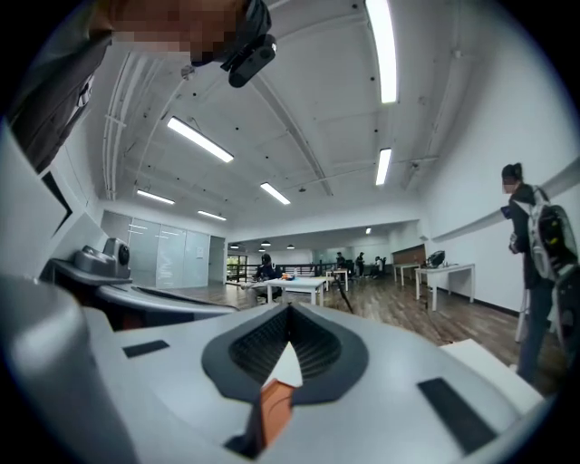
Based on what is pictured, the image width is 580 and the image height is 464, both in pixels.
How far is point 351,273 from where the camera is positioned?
17.904 ft

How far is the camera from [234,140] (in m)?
2.473

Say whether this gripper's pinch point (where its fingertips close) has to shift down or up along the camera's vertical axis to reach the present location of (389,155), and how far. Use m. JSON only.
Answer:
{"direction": "up", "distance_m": 1.465}

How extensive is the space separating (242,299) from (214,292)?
1392mm

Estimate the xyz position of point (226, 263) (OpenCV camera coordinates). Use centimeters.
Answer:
(-289.4, 123.1, 564.5)

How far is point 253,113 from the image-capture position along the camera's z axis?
1.927m

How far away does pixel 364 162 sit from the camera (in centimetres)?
292.6

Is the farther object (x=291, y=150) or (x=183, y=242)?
(x=183, y=242)

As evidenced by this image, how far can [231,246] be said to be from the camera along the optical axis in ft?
19.434

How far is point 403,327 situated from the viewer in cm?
140.0

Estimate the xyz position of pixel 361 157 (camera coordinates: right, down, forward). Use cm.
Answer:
(164.6, -185.6, 278.3)

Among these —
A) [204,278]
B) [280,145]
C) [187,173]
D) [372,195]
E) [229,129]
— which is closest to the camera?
[229,129]

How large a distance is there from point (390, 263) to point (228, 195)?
22.508 feet

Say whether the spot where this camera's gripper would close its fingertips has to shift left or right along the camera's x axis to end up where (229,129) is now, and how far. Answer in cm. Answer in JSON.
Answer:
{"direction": "left", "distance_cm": 123.1}

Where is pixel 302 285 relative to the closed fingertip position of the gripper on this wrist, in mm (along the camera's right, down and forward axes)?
(157, 654, 1773)

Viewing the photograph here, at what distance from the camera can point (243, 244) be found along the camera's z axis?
19.737ft

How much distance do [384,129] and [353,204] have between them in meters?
2.527

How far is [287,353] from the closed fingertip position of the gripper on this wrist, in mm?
396

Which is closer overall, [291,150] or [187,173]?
[291,150]

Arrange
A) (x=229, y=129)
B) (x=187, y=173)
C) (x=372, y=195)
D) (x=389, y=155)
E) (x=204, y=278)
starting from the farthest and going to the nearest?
1. (x=204, y=278)
2. (x=372, y=195)
3. (x=187, y=173)
4. (x=229, y=129)
5. (x=389, y=155)

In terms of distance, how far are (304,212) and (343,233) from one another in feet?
6.608

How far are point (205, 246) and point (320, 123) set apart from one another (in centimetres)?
588.9

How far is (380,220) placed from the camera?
12.382 feet

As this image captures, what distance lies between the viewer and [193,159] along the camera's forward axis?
2822 mm

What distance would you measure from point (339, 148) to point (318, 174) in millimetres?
959

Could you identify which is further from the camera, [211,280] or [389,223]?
[211,280]

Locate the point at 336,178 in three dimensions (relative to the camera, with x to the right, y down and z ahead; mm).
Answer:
(1298, -1656, 3673)
